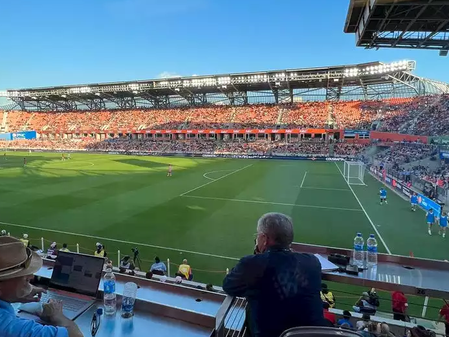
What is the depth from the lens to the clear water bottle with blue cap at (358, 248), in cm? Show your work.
Opposite edges: (359, 232), (357, 268)
Real span across the view ~ 39.0 cm
Span in the image = sqrt((359 - 357)**2 + (268 - 232)**2) = 36 px
Focal length ~ 330 px
Depth = focal length * real span / span in the image = 330 * 39.0 / 36 = 357.5 cm
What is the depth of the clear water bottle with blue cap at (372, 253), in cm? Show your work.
Opposite edges: (372, 233), (371, 268)
Real span across the view ~ 36.4 cm
Span in the image = sqrt((372 - 371)**2 + (268 - 233)**2) = 35 px
Depth = focal length * real span / span in the image = 330 * 36.4 / 35 = 343.2 cm
